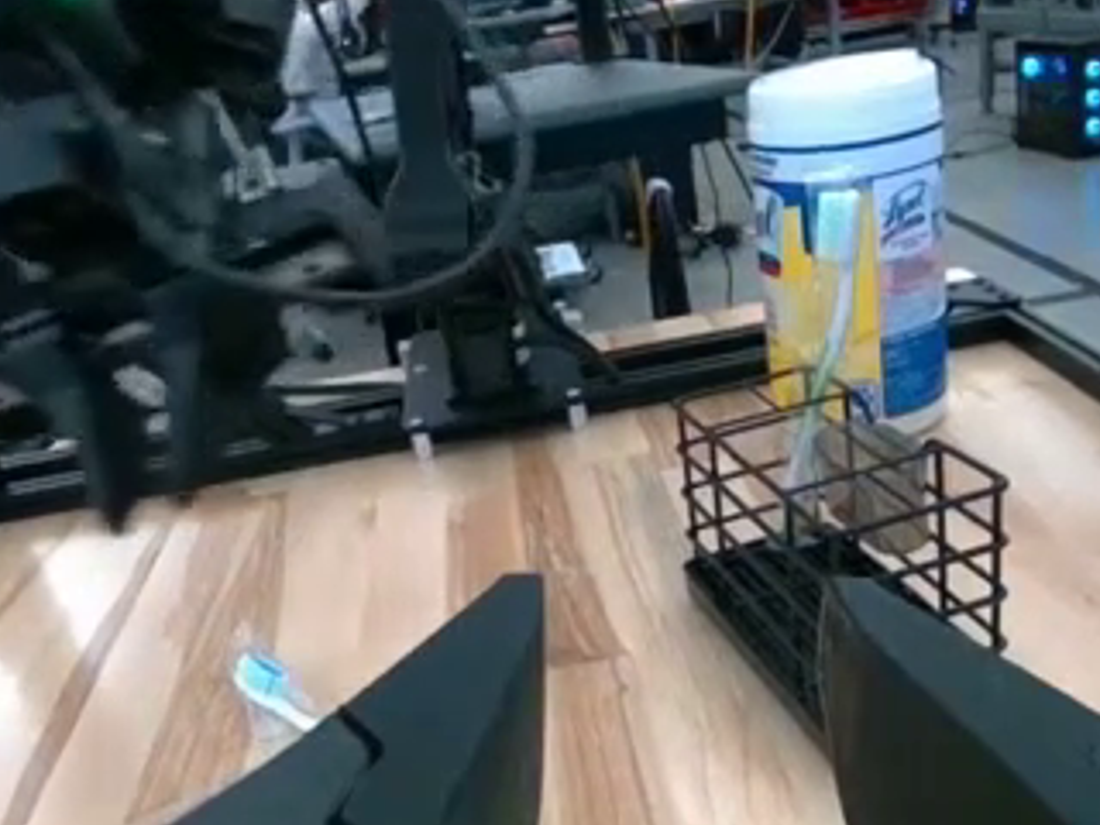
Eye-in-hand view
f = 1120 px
Please tell me how long the white cap near column 864, row 97 is.

10.4 centimetres.

